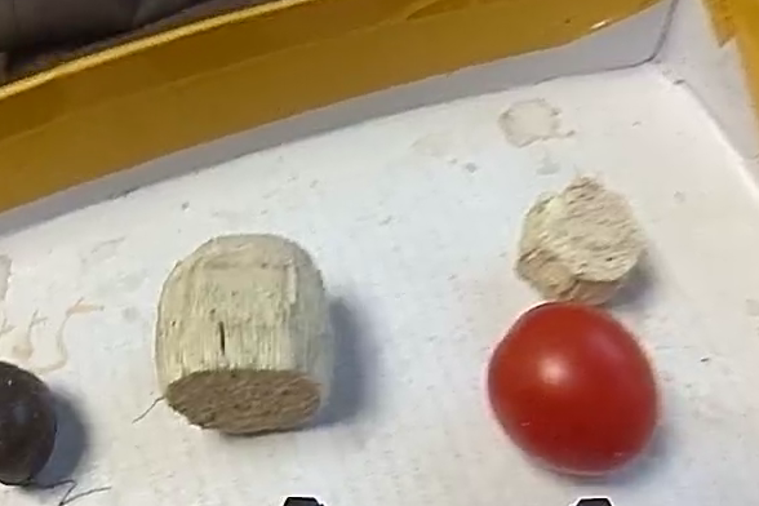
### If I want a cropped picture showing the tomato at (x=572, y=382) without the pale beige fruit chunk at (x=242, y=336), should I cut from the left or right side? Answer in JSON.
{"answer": "left"}

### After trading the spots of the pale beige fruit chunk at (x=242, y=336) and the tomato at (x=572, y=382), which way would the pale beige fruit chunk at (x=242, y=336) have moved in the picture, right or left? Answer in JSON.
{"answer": "right"}

